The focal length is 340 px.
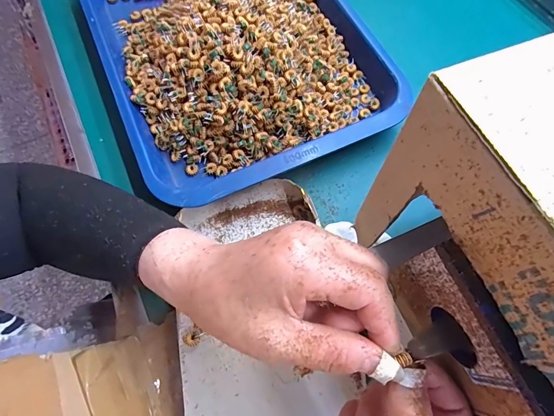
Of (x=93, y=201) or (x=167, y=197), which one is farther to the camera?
(x=167, y=197)

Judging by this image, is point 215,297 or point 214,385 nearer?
point 215,297

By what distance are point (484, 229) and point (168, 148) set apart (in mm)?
312

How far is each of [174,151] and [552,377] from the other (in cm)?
34.4

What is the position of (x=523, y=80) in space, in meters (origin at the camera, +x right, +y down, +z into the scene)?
(0.101, -0.052, 0.141)

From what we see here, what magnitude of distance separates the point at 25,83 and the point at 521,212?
1.630 meters

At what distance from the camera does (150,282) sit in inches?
8.44

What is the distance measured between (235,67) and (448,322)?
282mm

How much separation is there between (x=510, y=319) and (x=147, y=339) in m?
0.273

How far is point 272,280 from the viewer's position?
0.545 ft

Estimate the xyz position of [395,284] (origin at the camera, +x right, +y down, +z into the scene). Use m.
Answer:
(0.078, 0.051, 0.228)

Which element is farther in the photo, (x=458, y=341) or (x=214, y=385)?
(x=214, y=385)

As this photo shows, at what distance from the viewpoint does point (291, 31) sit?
1.264 feet

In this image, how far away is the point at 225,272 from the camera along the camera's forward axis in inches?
7.17

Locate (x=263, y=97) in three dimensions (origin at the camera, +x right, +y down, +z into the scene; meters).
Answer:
(-0.014, -0.110, 0.342)

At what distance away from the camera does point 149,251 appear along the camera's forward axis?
0.720ft

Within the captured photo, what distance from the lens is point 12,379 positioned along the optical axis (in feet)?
0.603

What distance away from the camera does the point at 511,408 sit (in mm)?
156

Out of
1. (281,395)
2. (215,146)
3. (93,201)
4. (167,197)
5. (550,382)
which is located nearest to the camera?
(550,382)

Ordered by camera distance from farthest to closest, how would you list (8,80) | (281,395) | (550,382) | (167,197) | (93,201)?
(8,80) → (167,197) → (281,395) → (93,201) → (550,382)

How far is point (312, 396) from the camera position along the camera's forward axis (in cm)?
28.9

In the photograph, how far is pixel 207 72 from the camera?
33.5 cm

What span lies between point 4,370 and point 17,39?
1.666 metres
